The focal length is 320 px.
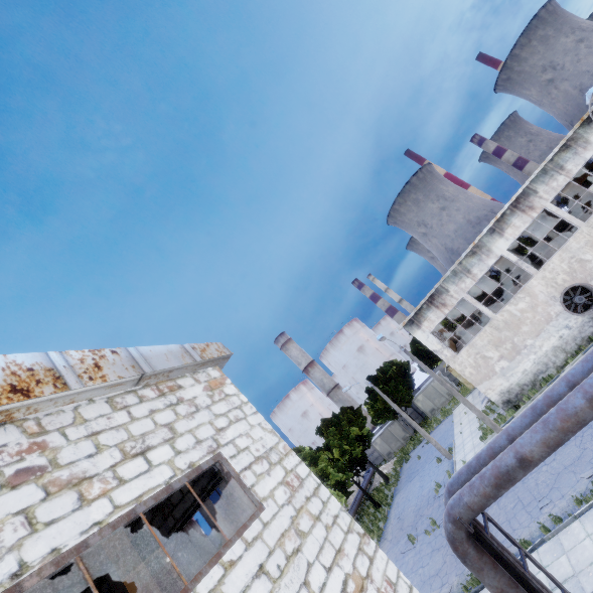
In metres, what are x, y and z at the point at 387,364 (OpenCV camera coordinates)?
(14.60, 11.14, 51.07)

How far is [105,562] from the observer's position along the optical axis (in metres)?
6.87

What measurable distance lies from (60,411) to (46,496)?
1068 millimetres

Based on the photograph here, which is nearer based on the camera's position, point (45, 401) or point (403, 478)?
point (45, 401)

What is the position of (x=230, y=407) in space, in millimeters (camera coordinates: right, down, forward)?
(-1215, 2053, 5895)

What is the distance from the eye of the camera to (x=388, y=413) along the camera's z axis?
44199mm

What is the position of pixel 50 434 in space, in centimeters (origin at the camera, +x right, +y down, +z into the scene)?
(-280, 159, 370)

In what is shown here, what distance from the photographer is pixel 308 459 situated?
30787 millimetres

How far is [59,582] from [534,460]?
1168 centimetres

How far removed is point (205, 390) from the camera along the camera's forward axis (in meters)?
5.89

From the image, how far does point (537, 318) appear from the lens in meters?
22.5

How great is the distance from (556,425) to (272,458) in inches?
234

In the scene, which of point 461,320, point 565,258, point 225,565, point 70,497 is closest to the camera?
point 70,497

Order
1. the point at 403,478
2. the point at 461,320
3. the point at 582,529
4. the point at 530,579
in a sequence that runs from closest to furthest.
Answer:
the point at 530,579 < the point at 582,529 < the point at 403,478 < the point at 461,320

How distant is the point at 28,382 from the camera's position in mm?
3740

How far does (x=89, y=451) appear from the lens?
379cm

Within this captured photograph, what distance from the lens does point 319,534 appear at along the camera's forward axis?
4732 millimetres

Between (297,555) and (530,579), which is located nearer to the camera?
(297,555)

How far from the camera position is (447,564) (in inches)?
625

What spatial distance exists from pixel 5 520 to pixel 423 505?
28015 mm

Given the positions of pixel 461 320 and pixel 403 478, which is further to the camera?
pixel 461 320

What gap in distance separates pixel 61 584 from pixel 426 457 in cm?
3236

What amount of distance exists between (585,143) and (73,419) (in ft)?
101
